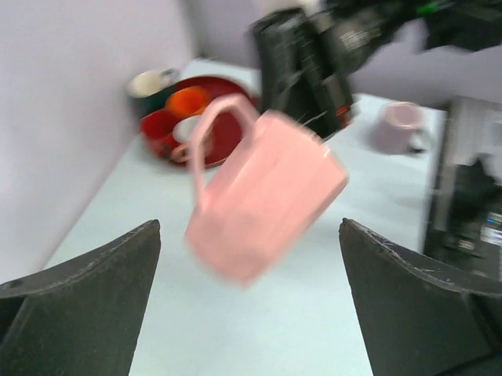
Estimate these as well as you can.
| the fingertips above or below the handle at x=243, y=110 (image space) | Below. |
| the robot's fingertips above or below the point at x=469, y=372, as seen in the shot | Above. |
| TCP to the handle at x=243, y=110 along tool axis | 8.9 centimetres. |
